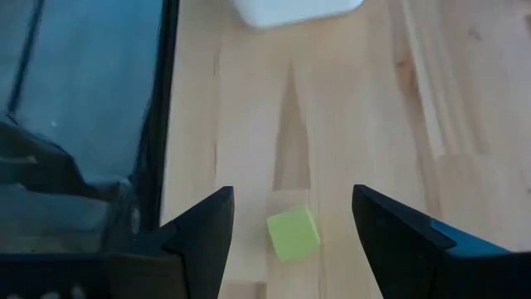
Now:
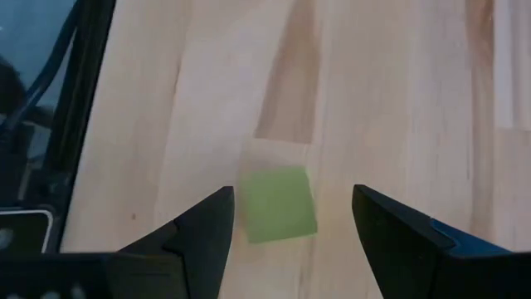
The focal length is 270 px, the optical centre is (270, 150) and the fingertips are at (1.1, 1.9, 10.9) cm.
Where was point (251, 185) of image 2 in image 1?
[275, 222]
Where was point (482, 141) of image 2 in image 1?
[427, 168]
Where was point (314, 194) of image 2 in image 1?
[317, 224]
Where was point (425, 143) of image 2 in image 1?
[387, 176]
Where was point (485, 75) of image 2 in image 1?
[419, 120]
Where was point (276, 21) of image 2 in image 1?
[274, 112]
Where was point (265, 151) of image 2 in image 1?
[282, 198]
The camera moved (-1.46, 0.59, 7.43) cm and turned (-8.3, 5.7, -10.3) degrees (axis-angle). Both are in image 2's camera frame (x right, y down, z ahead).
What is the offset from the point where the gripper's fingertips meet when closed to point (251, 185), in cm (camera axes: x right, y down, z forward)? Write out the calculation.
Match in image 1: (275, 222)
Lens distortion: small
Without the rotation = (275, 222) rotated by (8.3, -5.7, 10.3) degrees = (239, 179)
Disparity in x = 239 - 251 = -12 px
Pixels from centre = 239 - 270 = -31 px
Depth = (focal length * move right - pixels from centre * move ahead) / disparity = (270 * (-1.46) - (-31) * 7.43) / (-12) = (-394.2 - (-230.33)) / (-12) = -163.87 / (-12) = 13.7 cm
Right of the camera = (x - centre x) * depth / focal length = (251 - 270) * 13.7 / 270 = -1.0 cm
Down from the camera = (y - centre y) * depth / focal length = (185 - 150) * 13.7 / 270 = 1.8 cm
From the fingertips = (right, down, depth) - fingertips = (-1.0, 1.8, 13.7) - (1.1, 1.9, 10.9) = (-2.1, -0.1, 2.8) cm
Would the fingertips close on that exact spot? no
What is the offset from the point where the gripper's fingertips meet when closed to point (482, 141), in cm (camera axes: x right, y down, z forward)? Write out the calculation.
Match in image 1: (427, 168)
Lens distortion: small
Without the rotation = (427, 168) rotated by (8.3, -5.7, 10.3) degrees = (390, 153)
Disparity in x = 390 - 482 = -92 px
Pixels from centre = 390 - 270 = 120 px
Depth = (focal length * move right - pixels from centre * move ahead) / disparity = (270 * (-1.46) - 120 * 7.43) / (-92) = (-394.2 - 891.6) / (-92) = -1285.8 / (-92) = 14.0 cm
Right of the camera = (x - centre x) * depth / focal length = (482 - 270) * 14.0 / 270 = 11.0 cm
Down from the camera = (y - centre y) * depth / focal length = (141 - 150) * 14.0 / 270 = -0.5 cm
From the fingertips = (right, down, depth) - fingertips = (11.0, -0.5, 14.0) - (1.1, 1.9, 10.9) = (9.9, -2.4, 3.1) cm
Would the fingertips close on that exact spot? no
